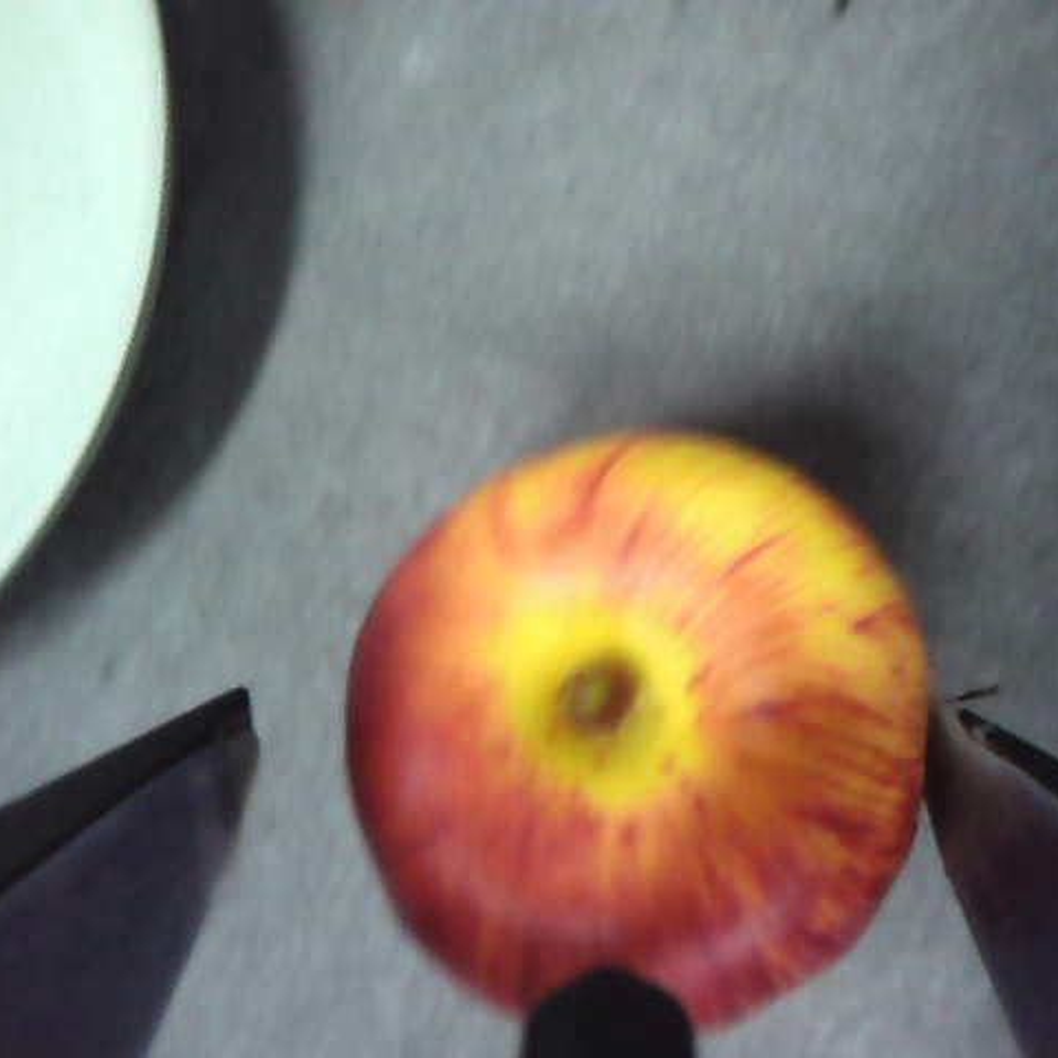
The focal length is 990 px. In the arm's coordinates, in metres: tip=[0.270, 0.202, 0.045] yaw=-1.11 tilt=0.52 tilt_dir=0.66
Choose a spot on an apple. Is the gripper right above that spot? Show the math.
Apple: pixel (635, 715)
Spot straight below the gripper: (591, 717)
Gap right in the image ≈ 0.008 m
Gap up in the image ≈ 0.002 m
Image right, in the arm's axes = (cos(yaw), sin(yaw)) = (cos(-1.11), sin(-1.11)) = (0.445, -0.896)
Image up, in the arm's axes = (-sin(yaw), cos(yaw)) = (0.896, 0.445)
Move = gap right · image right + gap up · image up = 0.008 · (0.445, -0.896) + 0.002 · (0.896, 0.445) = (0.005, -0.006) m
New position = tip + move = (0.270, 0.202) + (0.005, -0.006) = (0.275, 0.196) m
Distance to move = √(0.005² + (-0.006)²) = 0.008 m
Lined up (within 0.02 m)? 0.008 < 0.02, so yes
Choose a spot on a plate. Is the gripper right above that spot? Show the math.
Plate: pixel (18, 109)
Spot straight below the gripper: (591, 717)
Gap right in the image ≈ -0.109 m
Gap up in the image ≈ 0.107 m
Image right, in the arm's axes = (cos(yaw), sin(yaw)) = (cos(-1.11), sin(-1.11)) = (0.445, -0.896)
Image up, in the arm's axes = (-sin(yaw), cos(yaw)) = (0.896, 0.445)
Move = gap right · image right + gap up · image up = -0.109 · (0.445, -0.896) + 0.107 · (0.896, 0.445) = (0.047, 0.145) m
New position = tip + move = (0.270, 0.202) + (0.047, 0.145) = (0.317, 0.347) m
Distance to move = √(0.047² + 0.145²) = 0.152 m
Lined up (within 0.02 m)? 0.152 ≥ 0.02, so no
